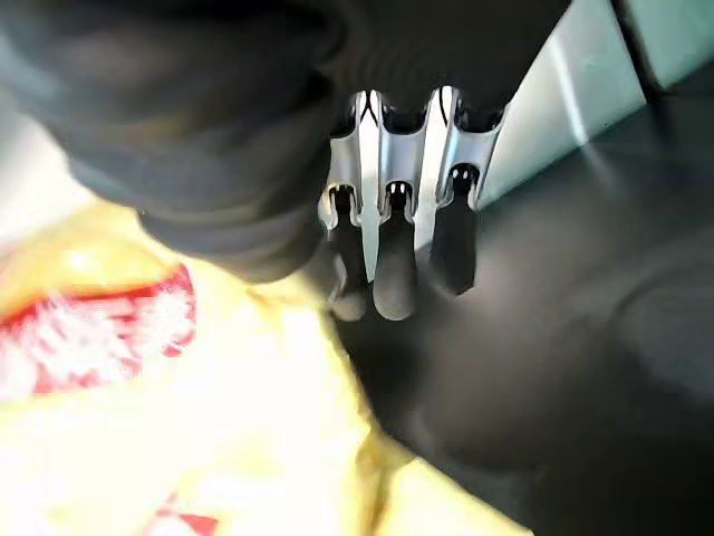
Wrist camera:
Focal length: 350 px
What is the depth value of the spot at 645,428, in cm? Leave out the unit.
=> 10.1
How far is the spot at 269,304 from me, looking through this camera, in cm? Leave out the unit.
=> 16.2
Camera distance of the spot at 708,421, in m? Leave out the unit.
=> 0.093
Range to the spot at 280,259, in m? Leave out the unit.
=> 0.087
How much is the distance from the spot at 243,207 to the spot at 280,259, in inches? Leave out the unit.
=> 0.9
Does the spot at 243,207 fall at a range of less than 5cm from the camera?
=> nope
